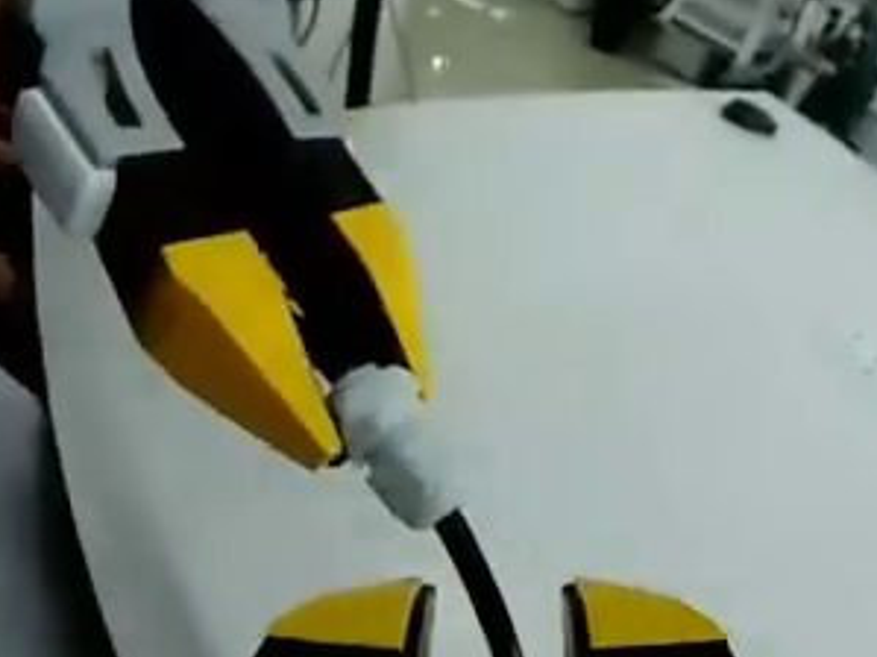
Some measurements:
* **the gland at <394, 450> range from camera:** 0.110 metres
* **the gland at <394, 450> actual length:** 0.033 metres
